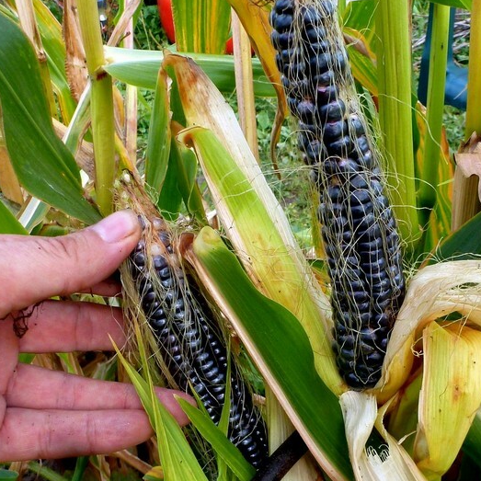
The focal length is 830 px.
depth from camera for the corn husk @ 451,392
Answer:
34.9 cm
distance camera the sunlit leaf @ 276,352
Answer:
37.1 cm
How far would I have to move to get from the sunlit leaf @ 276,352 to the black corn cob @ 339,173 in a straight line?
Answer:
8.7 cm
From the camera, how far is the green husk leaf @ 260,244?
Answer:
38.0 cm
